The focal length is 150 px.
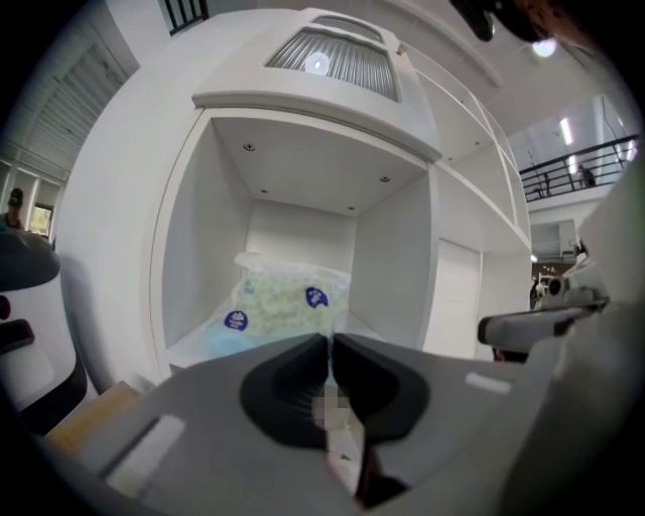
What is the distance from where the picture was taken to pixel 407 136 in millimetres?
132

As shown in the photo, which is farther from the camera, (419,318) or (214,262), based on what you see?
(214,262)

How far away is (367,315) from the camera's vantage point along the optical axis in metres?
0.258

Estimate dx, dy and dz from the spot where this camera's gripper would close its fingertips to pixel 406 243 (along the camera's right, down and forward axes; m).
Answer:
(0.101, -0.072, 0.079)

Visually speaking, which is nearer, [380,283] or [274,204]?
[380,283]

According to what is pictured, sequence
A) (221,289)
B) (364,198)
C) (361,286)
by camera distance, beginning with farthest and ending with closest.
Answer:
(361,286)
(364,198)
(221,289)

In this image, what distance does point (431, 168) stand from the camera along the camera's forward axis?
6.12 inches

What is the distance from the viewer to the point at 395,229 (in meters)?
0.214

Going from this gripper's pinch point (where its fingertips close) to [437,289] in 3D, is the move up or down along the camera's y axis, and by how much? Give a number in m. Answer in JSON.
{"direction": "down", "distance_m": 0.062}

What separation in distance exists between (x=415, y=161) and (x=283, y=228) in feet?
0.957

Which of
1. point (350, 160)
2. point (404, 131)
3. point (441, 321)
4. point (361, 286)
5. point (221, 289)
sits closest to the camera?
point (404, 131)

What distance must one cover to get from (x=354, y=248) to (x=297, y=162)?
0.240m

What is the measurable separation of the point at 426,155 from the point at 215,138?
251mm

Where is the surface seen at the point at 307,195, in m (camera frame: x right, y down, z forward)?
(-0.033, -0.122, 0.283)

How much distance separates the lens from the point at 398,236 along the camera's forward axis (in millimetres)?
206

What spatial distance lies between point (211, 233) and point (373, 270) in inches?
10.16

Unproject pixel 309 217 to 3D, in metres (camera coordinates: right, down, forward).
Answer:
(-0.037, -0.098, 0.363)

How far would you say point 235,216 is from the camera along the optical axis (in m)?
0.239

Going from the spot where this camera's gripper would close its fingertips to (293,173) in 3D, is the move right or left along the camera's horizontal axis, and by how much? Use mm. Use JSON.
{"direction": "left", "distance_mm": 56}

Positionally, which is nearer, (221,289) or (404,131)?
(404,131)

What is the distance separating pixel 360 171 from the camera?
0.189 metres

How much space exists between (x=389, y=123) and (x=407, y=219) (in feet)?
0.397

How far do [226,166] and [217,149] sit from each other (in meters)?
0.034

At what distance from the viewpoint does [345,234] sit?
14.91 inches

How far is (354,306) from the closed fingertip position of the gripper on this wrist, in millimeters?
222

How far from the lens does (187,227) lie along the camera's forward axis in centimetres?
12.1

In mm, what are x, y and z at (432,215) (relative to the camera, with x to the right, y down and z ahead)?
(125, -49, 151)
